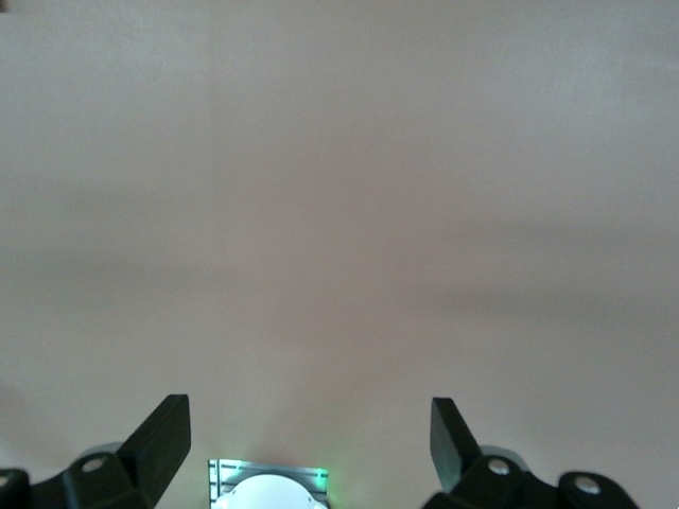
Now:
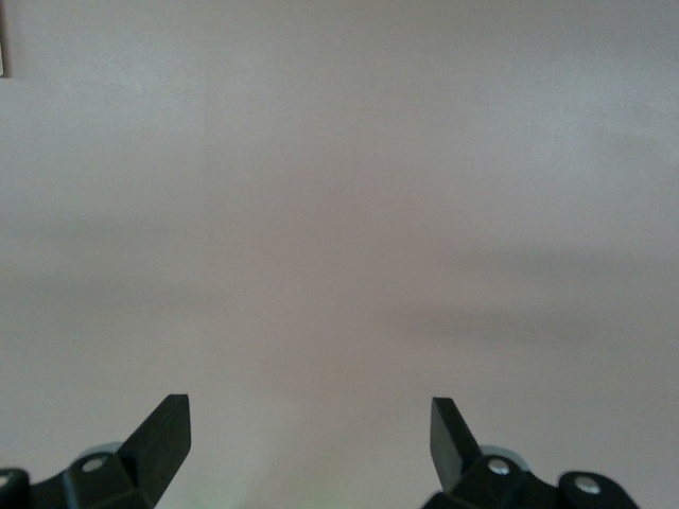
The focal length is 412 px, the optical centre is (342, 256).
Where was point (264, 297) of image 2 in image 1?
[274, 242]
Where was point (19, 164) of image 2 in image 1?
[23, 106]
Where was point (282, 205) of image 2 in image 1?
[292, 146]
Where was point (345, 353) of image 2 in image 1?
[355, 299]
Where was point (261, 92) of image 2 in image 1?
[268, 26]
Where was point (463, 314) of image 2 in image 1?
[475, 260]
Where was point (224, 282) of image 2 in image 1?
[234, 227]
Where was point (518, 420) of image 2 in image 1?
[528, 367]
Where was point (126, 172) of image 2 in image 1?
[132, 113]
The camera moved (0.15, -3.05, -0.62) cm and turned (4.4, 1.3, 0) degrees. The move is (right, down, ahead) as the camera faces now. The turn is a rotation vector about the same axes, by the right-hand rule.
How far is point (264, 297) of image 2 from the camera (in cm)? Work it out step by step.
Same point in image 1: (274, 242)
Lens distortion: small
With the camera's turn undone = (274, 242) rotated by (-4.4, -1.3, 0) degrees = (264, 274)
Disparity in y = 274 - 297 = -23 px
Pixels from centre = 274 - 256 = 18 px
Depth = (focal length * move down - pixels from centre * move ahead) / disparity = (412 * (-3.05) - 18 * (-0.62)) / (-23) = (-1256.6 - (-11.16)) / (-23) = -1245.44 / (-23) = 54.1 cm
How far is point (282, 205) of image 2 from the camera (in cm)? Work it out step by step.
Same point in image 1: (292, 146)
Lens distortion: small
With the camera's turn undone = (292, 146) rotated by (-4.4, -1.3, 0) degrees = (283, 179)
Disparity in y = 179 - 205 = -26 px
Pixels from centre = 179 - 256 = -77 px
Depth = (focal length * move down - pixels from centre * move ahead) / disparity = (412 * (-3.05) - (-77) * (-0.62)) / (-26) = (-1256.6 - 47.74) / (-26) = -1304.34 / (-26) = 50.2 cm
